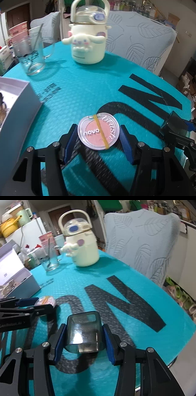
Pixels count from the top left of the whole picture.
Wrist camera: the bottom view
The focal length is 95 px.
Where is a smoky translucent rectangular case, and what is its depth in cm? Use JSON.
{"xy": [85, 333], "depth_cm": 9.6}
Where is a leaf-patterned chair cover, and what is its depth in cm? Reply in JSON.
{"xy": [145, 238], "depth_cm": 23.0}
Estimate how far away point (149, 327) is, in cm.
11.1
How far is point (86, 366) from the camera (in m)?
0.105
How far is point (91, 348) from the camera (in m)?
0.110
